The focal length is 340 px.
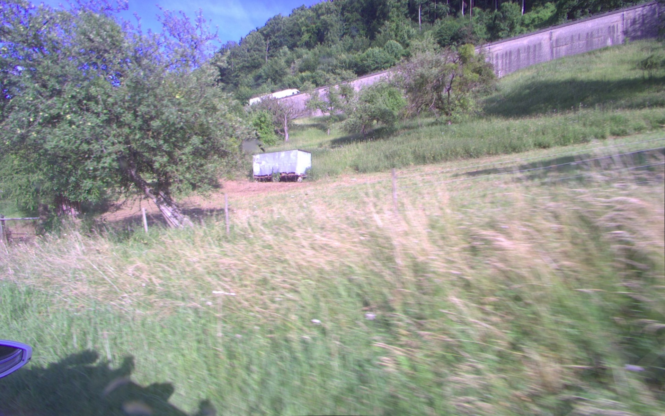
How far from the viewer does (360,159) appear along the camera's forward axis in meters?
29.5

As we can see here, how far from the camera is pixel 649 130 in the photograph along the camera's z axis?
18.0 metres

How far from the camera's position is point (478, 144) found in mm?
24002

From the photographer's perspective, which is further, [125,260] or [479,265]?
[125,260]

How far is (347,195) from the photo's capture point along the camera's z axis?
673 inches

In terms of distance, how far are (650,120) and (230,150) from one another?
2201 cm

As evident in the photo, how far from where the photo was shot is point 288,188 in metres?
25.4

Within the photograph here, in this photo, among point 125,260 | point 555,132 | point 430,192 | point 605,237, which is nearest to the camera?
point 605,237

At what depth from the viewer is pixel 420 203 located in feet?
37.3

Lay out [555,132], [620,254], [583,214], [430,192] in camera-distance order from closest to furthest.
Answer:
[620,254], [583,214], [430,192], [555,132]

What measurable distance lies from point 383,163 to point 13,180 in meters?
22.6

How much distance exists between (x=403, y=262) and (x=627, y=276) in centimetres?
215

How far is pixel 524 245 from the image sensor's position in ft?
11.7

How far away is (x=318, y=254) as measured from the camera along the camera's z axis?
443 centimetres

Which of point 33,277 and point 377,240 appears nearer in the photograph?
point 377,240

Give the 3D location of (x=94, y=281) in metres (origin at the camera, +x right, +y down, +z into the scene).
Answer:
(-4.11, 1.11, 5.84)

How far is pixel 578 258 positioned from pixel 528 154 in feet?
64.3

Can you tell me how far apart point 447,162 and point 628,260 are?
21.5 m

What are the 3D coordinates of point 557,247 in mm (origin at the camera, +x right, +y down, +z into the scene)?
(2481, 345, 3765)

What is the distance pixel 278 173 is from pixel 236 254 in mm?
23976

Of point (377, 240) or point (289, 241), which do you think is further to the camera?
point (289, 241)

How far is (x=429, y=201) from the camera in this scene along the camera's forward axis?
11170 mm

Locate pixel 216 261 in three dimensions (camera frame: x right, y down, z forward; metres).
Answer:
(-1.86, 0.72, 5.43)
